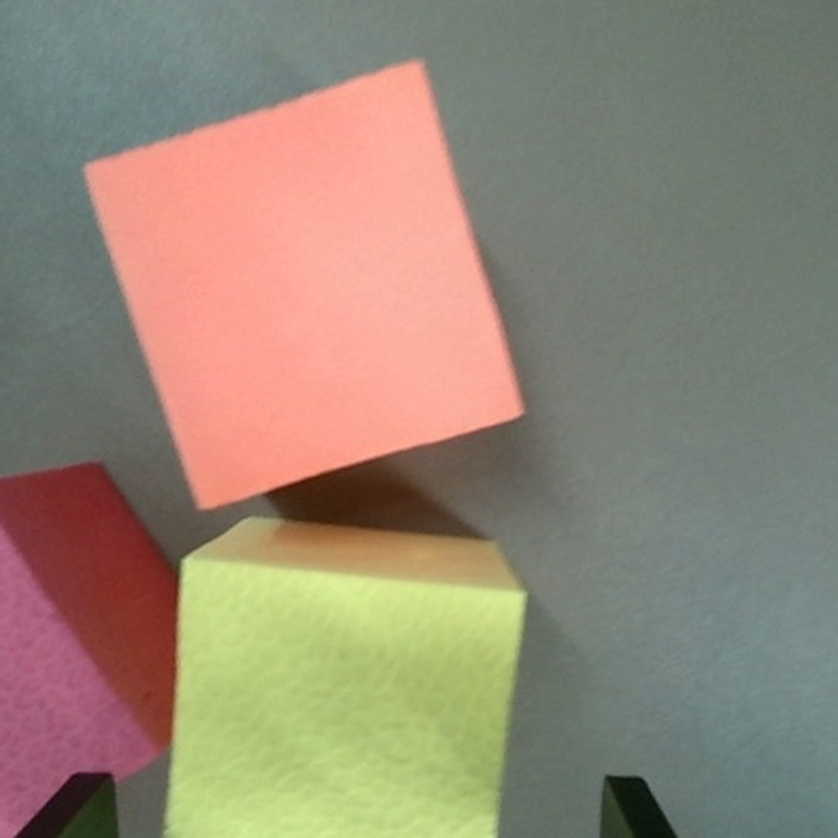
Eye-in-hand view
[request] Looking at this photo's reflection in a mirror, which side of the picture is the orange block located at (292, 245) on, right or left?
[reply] right
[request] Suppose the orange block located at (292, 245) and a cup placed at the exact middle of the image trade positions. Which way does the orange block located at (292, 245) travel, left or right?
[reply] right
